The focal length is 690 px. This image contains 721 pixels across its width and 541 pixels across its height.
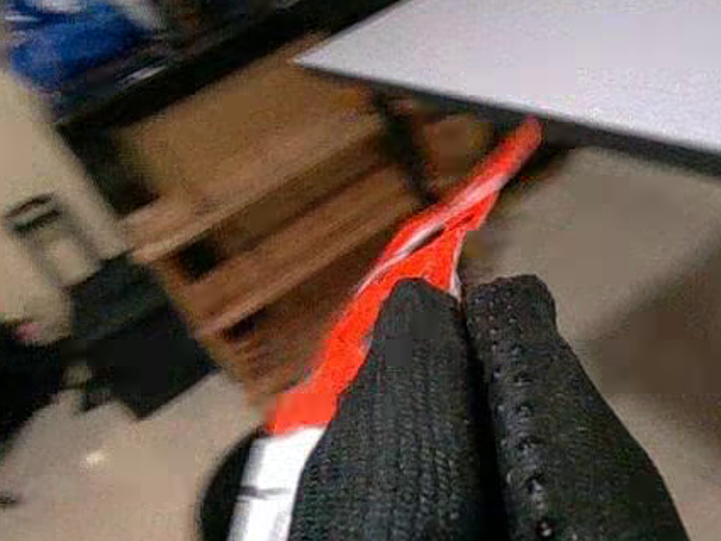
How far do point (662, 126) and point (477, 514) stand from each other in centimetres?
35.6

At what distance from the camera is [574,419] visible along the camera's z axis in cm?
6.5

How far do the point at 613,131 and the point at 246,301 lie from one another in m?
0.96

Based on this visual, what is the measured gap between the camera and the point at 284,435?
111 mm

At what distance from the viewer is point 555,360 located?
0.243 feet

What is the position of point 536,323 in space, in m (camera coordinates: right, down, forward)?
(0.021, 0.006, 0.080)

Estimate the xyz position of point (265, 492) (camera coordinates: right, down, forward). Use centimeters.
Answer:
(-1.4, 3.2, 10.2)

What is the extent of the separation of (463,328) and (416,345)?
1.2 centimetres

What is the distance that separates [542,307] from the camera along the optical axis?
0.09 metres

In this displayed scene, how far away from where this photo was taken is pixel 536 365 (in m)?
0.07

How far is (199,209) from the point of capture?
1.27m

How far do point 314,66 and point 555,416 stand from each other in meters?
0.76

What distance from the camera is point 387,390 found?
0.07 m

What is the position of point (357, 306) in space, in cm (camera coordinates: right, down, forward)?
(-0.1, 0.7, 13.2)

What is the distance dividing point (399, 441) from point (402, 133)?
0.73 metres

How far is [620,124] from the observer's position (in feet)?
1.27

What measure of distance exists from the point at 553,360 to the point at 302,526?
0.03 m

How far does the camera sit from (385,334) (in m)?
0.08
